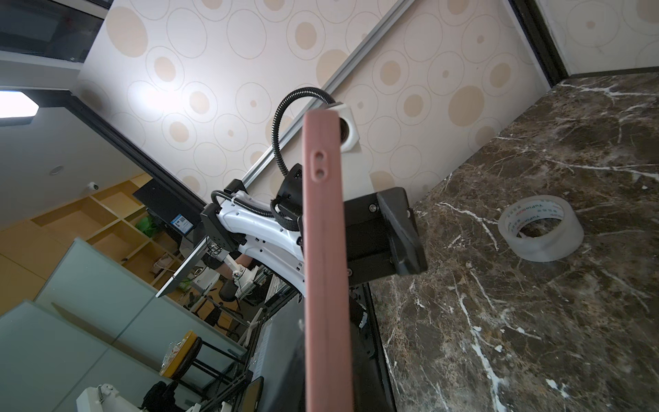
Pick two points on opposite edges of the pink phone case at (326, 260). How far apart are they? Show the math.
True size ~ 1.2 cm
Opposite edges: (304, 261), (346, 260)
Size in pixels = sqrt((346 - 304)**2 + (261 - 260)**2) = 42 px
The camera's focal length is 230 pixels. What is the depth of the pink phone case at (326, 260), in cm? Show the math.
Distance = focal length * true size / size in pixels = 230 * 1.2 / 42 = 6.6 cm
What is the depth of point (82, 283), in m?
2.17
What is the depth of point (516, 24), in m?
0.61
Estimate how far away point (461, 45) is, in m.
0.63
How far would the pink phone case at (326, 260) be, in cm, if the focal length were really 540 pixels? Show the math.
Distance = focal length * true size / size in pixels = 540 * 1.2 / 42 = 15.4 cm
